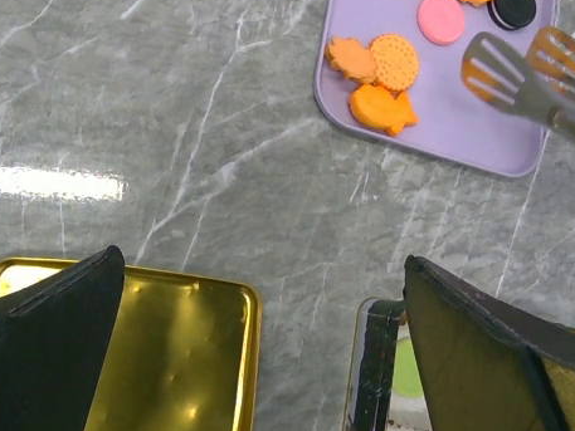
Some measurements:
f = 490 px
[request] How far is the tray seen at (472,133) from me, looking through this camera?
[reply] 0.430 m.
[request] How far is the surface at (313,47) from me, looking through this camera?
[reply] 0.387 m.
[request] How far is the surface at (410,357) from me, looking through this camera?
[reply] 0.382 m.
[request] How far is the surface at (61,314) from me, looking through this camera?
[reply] 0.109 m.
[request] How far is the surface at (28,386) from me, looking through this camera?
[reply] 0.096 m.
